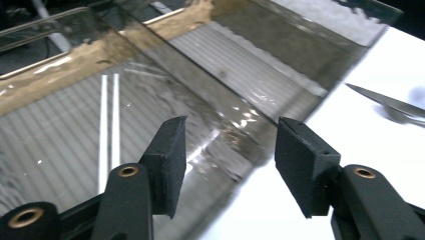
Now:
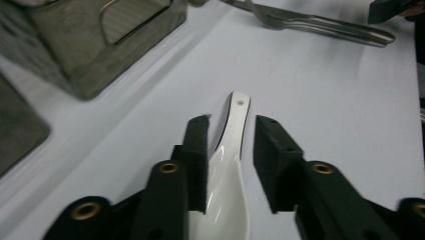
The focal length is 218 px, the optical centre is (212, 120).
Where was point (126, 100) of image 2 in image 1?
hidden
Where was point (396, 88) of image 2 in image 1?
out of view
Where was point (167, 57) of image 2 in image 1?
hidden
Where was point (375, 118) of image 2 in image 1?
out of view
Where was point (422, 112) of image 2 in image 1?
out of view
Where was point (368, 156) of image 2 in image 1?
out of view
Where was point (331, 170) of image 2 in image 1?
on the gripper
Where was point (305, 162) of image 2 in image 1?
on the gripper
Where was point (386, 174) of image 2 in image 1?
out of view
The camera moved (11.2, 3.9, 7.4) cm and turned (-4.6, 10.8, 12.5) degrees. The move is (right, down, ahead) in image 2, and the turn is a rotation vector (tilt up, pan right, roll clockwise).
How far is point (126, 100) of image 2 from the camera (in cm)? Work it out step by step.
In image 1: hidden, so can't triangulate
Depth ≈ 17.8 cm
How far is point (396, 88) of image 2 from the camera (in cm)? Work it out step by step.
In image 1: out of view, so can't triangulate
Depth ≈ 22.9 cm
